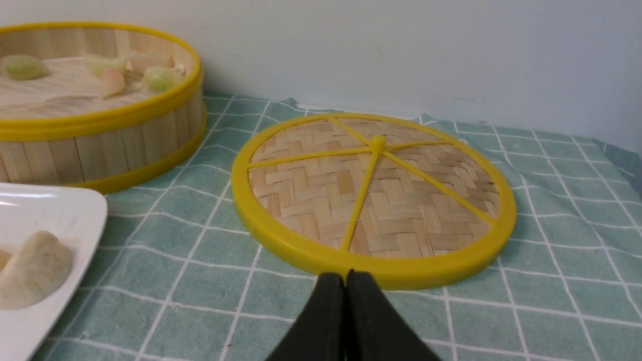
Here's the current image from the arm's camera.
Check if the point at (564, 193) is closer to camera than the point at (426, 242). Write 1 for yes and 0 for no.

0

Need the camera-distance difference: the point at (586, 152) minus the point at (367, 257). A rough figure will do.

Approx. 21 centimeters

